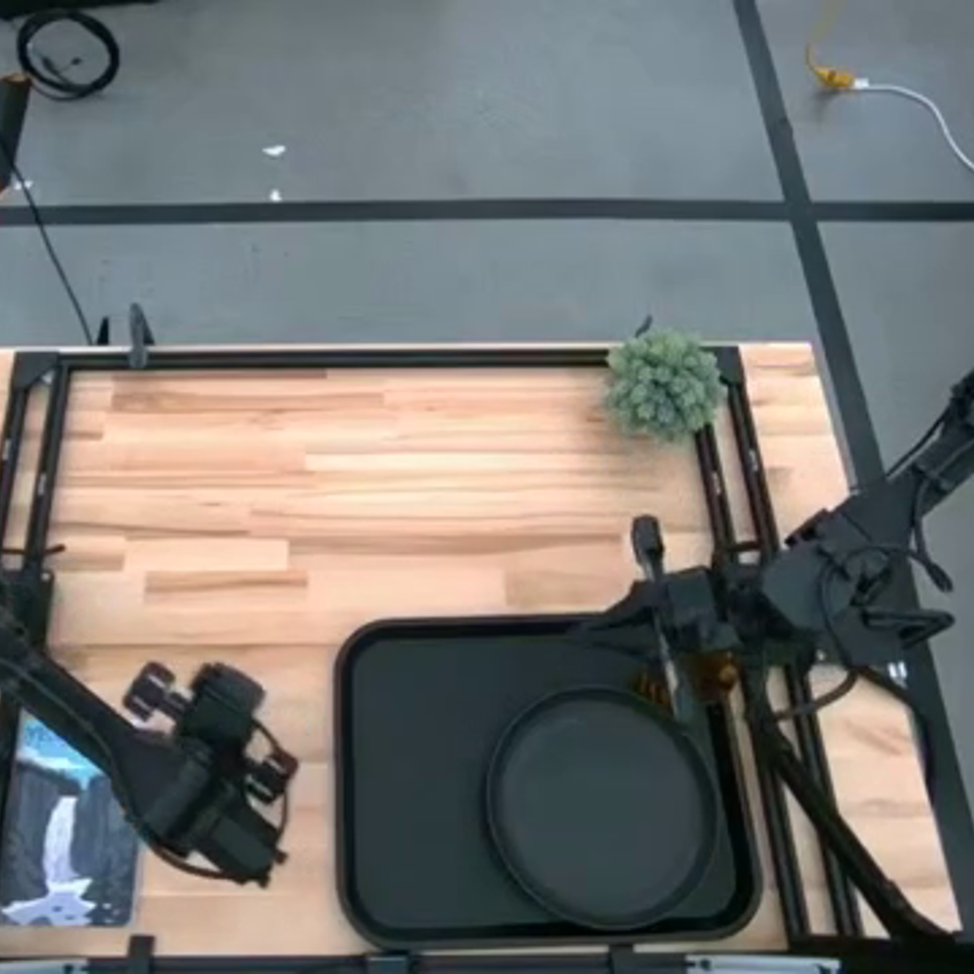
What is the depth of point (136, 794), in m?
0.656
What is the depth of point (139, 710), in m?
0.842
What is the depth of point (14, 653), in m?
0.634
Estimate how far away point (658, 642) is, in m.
0.736
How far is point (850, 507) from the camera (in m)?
0.724
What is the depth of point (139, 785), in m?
0.658
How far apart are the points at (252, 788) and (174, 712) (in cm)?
10.6
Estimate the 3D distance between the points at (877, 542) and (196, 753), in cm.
58.3
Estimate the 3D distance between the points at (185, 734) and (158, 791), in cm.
12.7
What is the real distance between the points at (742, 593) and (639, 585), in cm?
8.2
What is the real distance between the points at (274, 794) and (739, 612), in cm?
46.0
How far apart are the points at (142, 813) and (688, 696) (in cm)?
44.0
